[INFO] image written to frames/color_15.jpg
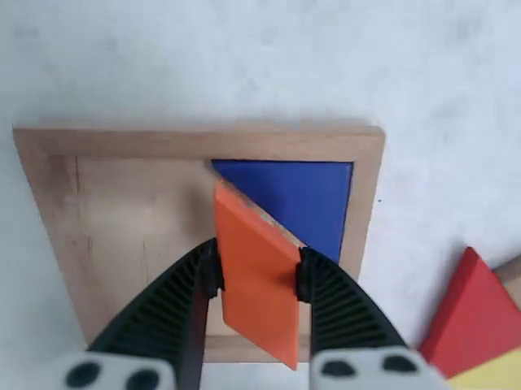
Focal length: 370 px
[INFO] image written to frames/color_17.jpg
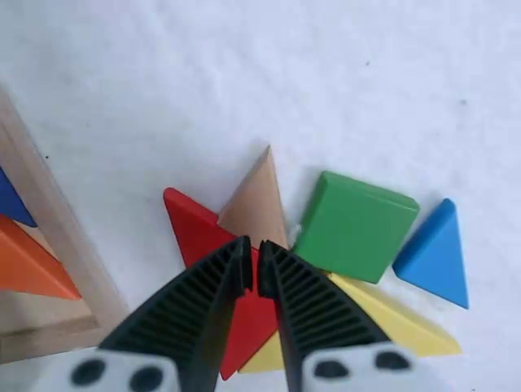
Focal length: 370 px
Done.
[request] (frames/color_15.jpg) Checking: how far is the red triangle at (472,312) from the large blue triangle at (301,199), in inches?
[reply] 4 inches
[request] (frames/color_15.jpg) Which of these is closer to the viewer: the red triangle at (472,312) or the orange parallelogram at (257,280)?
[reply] the orange parallelogram
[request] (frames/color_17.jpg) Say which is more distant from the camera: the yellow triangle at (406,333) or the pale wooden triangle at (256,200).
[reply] the yellow triangle
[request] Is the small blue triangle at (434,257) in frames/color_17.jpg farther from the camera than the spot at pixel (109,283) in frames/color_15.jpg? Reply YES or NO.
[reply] NO
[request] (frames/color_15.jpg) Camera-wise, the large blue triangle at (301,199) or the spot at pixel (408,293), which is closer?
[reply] the large blue triangle at (301,199)
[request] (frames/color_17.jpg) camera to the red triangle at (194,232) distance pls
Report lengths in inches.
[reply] 5 inches
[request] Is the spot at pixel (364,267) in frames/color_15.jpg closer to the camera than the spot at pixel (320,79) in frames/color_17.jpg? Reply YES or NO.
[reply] NO
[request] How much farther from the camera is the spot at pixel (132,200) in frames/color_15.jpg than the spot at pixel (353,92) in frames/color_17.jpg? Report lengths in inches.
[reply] 1 inch
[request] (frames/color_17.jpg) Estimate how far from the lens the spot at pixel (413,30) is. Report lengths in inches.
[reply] 4 inches
